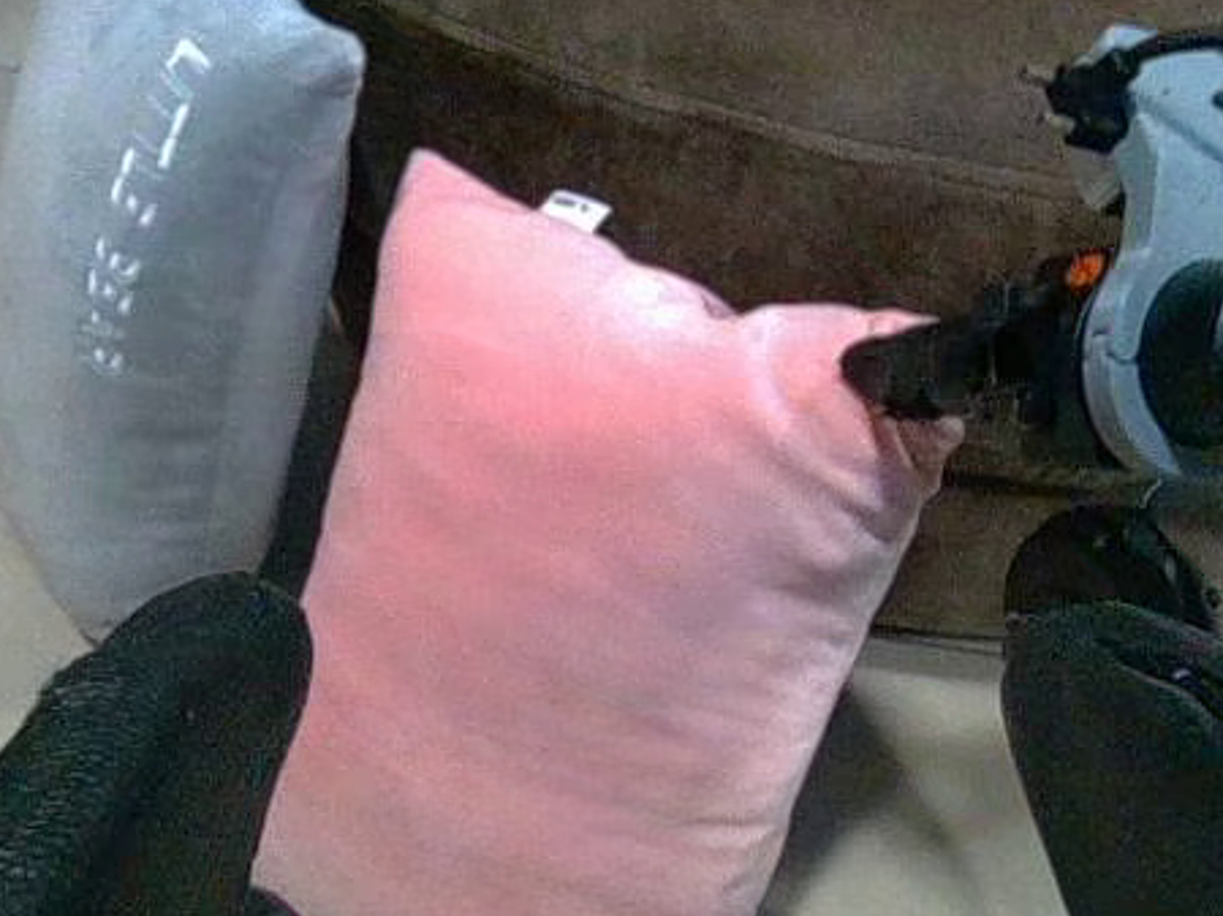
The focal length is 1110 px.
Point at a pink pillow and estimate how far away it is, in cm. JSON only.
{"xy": [591, 689], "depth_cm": 44.5}
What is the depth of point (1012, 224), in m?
0.407
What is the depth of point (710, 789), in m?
0.460
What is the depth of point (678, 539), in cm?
41.5
